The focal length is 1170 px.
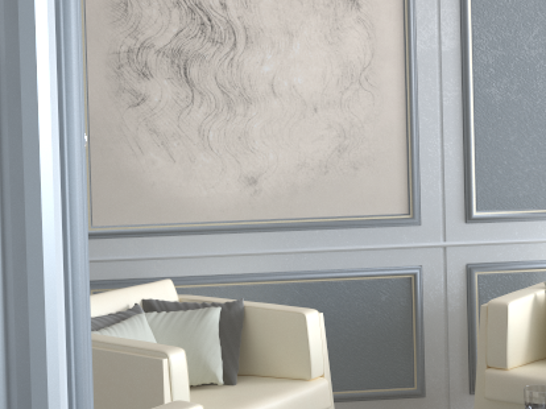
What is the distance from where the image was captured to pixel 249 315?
3927mm

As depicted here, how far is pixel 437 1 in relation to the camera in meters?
4.45

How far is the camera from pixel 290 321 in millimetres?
3827

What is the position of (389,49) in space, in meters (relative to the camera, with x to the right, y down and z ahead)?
(0.44, -0.59, 4.44)

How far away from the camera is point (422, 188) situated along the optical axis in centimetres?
451

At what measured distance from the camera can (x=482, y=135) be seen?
4.52 m

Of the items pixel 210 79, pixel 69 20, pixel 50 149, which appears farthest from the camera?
pixel 210 79

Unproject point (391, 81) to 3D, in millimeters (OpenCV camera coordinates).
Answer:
(448, -470, 4453)

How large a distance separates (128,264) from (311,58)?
1.03 m

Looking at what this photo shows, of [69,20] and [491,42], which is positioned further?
[491,42]

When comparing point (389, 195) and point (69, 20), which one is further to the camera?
point (389, 195)

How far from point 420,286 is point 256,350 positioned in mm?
887

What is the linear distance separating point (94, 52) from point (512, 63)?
62.9 inches

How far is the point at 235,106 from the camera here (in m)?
4.37

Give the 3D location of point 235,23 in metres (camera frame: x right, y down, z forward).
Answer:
(-0.14, -0.68, 4.34)

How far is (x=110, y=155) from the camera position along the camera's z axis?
4.32 m

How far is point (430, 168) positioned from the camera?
14.8 feet

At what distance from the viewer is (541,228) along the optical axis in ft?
15.1

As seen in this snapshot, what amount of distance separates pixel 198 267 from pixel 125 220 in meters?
0.32

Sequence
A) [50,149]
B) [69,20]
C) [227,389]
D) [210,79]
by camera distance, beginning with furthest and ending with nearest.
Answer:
[210,79], [227,389], [69,20], [50,149]

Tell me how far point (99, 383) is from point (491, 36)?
6.83ft

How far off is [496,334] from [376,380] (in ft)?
2.51
